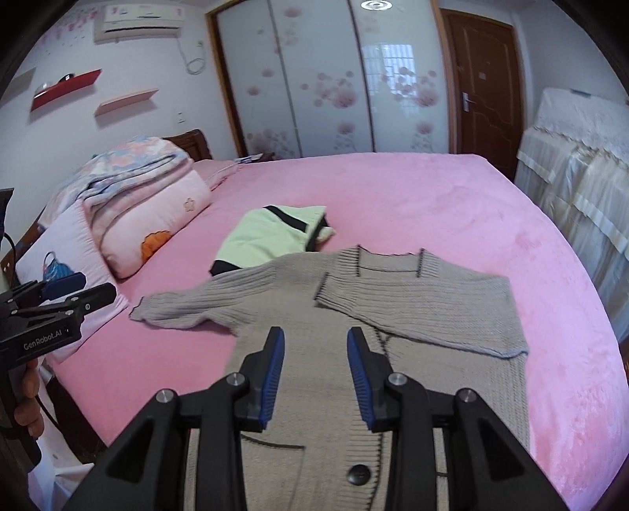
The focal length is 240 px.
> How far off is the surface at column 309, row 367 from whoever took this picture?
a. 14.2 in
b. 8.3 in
a. 14.2 in
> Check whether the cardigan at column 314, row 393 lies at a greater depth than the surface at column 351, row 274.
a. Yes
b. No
b. No
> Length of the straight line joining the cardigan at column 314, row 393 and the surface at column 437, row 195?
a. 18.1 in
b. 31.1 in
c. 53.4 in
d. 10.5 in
b. 31.1 in
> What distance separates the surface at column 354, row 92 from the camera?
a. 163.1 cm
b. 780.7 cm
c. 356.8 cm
a. 163.1 cm
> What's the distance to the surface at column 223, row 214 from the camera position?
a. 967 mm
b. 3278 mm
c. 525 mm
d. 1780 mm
a. 967 mm
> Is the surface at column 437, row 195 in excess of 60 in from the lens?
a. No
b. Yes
a. No
